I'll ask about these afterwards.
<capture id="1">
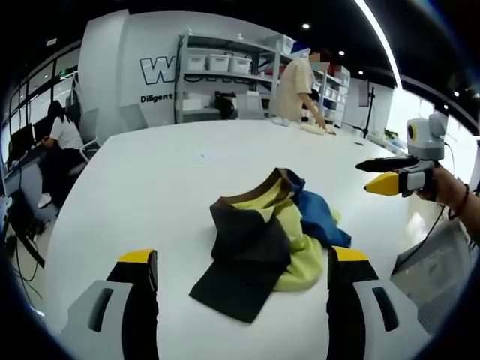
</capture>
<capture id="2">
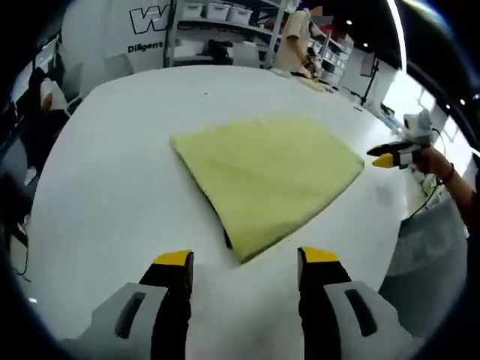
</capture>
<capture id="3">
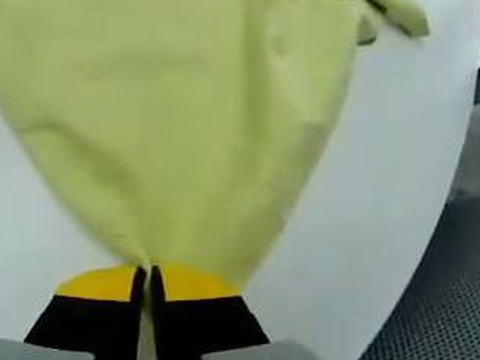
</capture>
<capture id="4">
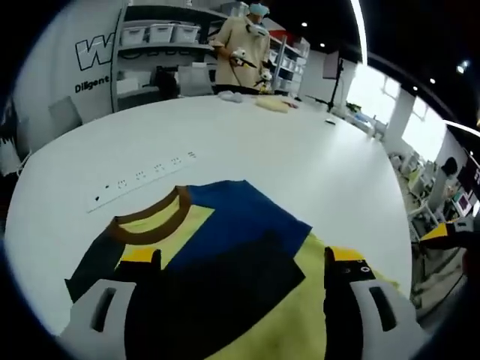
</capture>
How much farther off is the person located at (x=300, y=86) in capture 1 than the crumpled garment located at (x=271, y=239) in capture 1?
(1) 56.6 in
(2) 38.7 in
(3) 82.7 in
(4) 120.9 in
2
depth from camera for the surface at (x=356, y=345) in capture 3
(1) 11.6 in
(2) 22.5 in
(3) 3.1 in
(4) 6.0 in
4
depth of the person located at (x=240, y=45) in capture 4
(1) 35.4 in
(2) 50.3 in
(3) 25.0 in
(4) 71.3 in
1
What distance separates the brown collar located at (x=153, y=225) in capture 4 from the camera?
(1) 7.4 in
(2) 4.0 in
1
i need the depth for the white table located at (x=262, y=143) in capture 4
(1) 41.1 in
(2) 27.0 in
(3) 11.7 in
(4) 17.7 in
4
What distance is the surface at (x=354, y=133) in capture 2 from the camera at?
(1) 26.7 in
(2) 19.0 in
2
